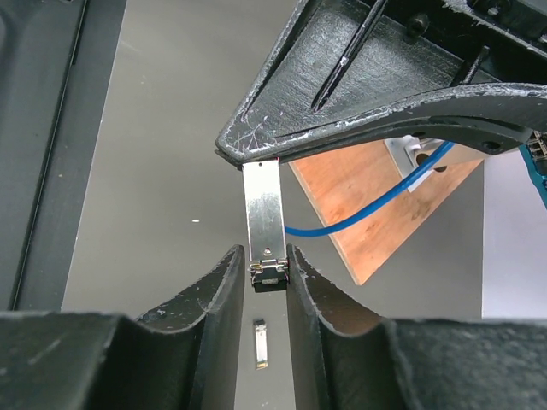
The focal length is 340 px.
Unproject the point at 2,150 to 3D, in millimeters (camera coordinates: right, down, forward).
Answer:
(-254, -53, 310)

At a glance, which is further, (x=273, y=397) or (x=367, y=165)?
(x=367, y=165)

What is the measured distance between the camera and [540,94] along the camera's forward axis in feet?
0.336

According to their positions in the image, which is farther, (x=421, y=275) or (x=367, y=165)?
(x=421, y=275)

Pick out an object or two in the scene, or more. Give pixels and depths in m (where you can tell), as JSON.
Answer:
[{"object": "board", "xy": [342, 183], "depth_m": 0.492}, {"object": "blue cable", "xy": [376, 204]}, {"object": "plug", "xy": [263, 214], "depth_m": 0.123}, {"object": "counter", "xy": [163, 145], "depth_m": 0.387}]

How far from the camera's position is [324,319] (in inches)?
3.01

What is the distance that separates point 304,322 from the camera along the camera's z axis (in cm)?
8.3

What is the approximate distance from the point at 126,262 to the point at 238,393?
8.05 inches

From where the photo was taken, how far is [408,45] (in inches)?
4.76

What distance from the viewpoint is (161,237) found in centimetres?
37.7

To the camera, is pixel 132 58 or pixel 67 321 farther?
pixel 132 58

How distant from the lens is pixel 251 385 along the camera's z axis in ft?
1.339

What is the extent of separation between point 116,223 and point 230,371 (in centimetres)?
29.0

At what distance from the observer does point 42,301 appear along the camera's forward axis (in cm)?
32.2

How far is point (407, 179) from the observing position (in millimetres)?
223

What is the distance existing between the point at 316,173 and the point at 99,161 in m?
0.273

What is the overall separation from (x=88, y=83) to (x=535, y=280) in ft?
2.438

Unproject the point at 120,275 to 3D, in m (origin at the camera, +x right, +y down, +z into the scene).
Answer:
(-0.163, 0.072, 0.354)
